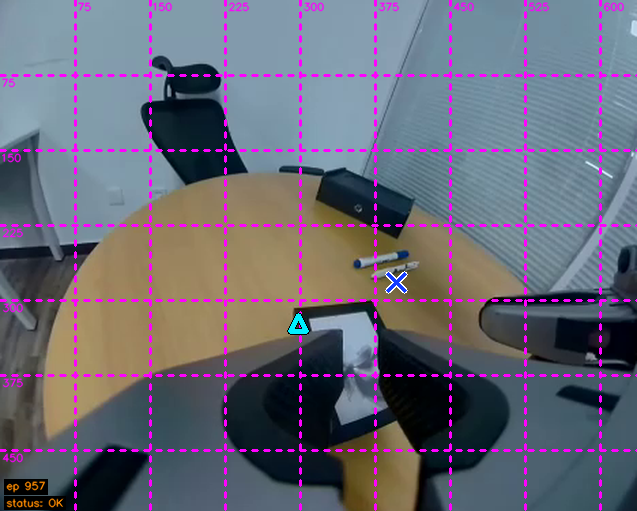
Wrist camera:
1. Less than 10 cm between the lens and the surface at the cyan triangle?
No
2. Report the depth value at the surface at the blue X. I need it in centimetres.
Roughly 36.8 cm
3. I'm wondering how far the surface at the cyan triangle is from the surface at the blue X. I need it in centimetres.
Roughly 20.7 cm
